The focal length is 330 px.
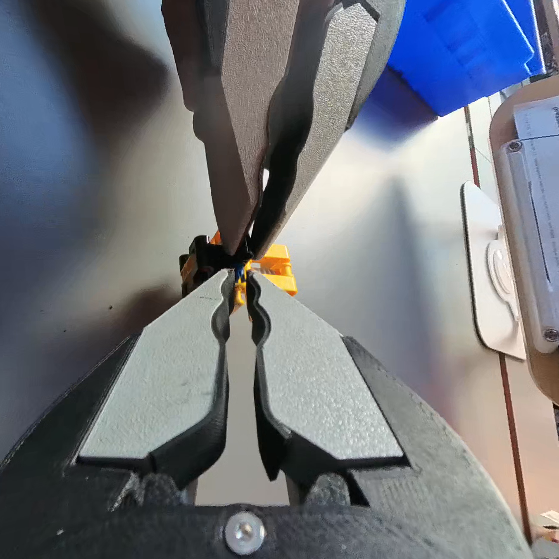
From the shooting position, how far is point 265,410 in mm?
72

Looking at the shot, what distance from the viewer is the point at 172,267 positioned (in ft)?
0.58

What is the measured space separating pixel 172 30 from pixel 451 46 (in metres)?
0.36

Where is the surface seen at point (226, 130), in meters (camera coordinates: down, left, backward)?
(-0.052, 0.020, -0.120)

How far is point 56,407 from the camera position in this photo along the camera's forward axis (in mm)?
67

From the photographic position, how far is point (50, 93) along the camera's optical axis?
0.16m

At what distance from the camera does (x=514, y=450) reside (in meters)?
0.41

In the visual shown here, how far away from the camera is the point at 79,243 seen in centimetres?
14.8

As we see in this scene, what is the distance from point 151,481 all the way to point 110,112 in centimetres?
18.7

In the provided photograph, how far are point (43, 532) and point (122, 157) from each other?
172 millimetres

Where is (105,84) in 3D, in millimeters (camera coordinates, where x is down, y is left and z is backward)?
(-105, 95, -177)

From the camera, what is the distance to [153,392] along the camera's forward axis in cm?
7.3

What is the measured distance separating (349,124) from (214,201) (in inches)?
2.63

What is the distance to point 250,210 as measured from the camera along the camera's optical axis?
133 mm

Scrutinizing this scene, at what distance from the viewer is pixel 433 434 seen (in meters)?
0.07

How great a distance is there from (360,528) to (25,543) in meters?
0.05

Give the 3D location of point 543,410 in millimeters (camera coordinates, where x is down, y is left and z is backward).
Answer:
(187, -365, -502)
